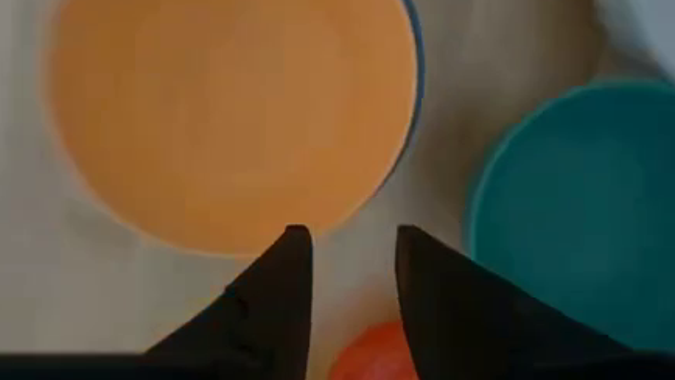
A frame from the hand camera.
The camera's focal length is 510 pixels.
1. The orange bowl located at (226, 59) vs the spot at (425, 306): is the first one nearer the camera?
no
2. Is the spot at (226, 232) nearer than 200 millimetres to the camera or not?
no
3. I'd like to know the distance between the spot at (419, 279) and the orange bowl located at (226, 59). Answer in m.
Roughly 0.228 metres in a straight line.
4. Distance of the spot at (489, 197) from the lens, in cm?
31.3 centimetres.
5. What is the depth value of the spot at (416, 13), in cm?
About 28.3 centimetres.
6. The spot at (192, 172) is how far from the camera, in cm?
About 28.3 centimetres from the camera.
